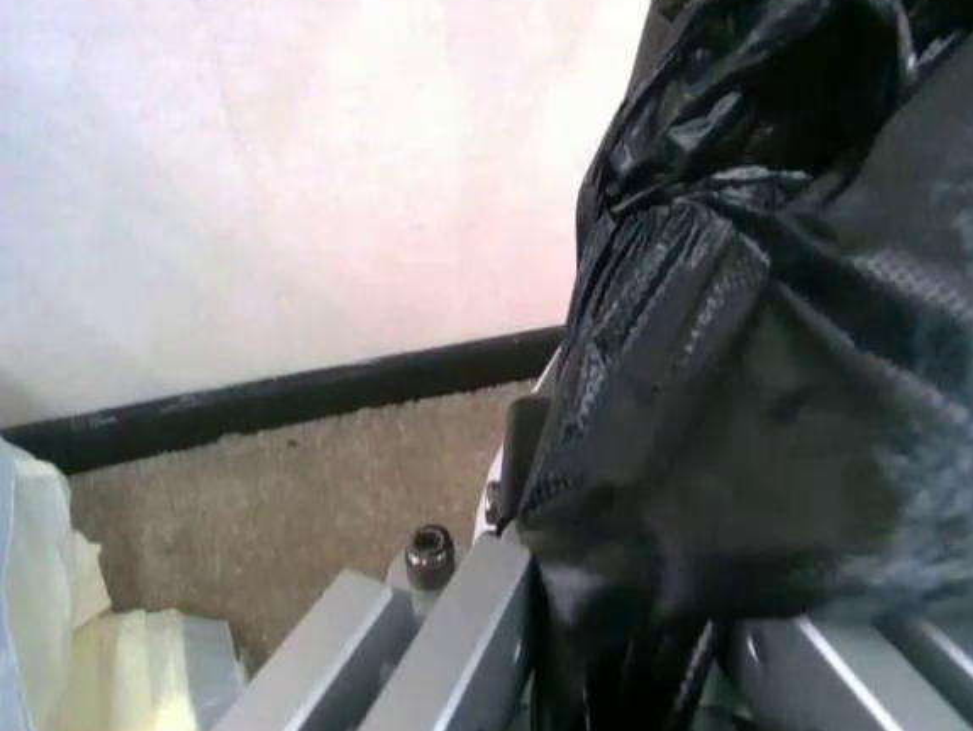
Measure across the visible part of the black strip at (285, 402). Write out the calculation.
Physical span: about 4.2 cm
Endpoints: (280, 376), (289, 423)
Apparent span = sqrt((289 - 280)^2 + (423 - 376)^2) = 48 px
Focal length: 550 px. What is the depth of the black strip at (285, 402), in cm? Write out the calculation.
Distance = focal length * physical span / apparent span = 550 * 4.2 / 48 = 48.1 cm
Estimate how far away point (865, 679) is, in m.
0.063
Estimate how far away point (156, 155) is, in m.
0.337
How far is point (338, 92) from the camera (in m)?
0.347
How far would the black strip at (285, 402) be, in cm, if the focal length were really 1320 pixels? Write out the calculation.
Distance = focal length * physical span / apparent span = 1320 * 4.2 / 48 = 115.5 cm
